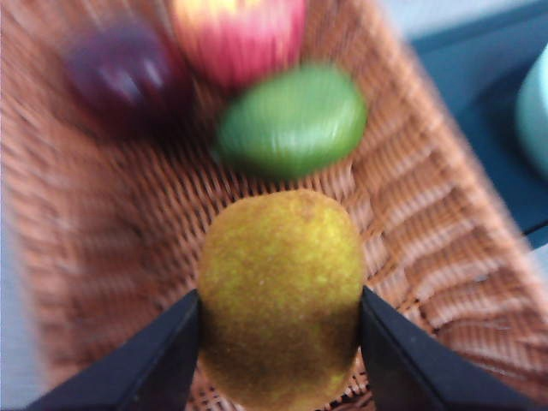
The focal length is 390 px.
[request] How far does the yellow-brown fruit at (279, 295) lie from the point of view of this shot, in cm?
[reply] 10.3 centimeters
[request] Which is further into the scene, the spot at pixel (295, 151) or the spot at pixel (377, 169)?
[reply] the spot at pixel (377, 169)
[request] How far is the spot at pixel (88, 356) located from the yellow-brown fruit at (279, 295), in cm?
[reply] 9.5 centimeters
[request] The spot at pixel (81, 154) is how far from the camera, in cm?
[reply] 19.9 centimeters
